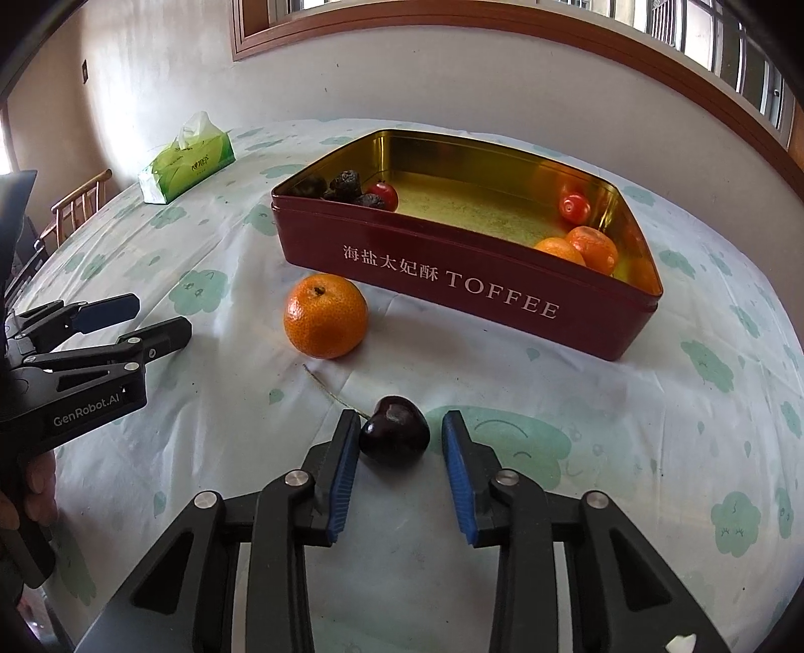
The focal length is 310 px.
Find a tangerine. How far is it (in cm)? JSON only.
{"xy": [325, 320], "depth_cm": 13.0}
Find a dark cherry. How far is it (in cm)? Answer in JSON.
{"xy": [395, 438], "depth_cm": 10.7}
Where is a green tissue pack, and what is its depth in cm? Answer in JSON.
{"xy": [199, 150], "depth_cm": 30.5}
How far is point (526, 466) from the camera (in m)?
0.117
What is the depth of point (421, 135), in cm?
25.4
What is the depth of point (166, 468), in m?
0.109
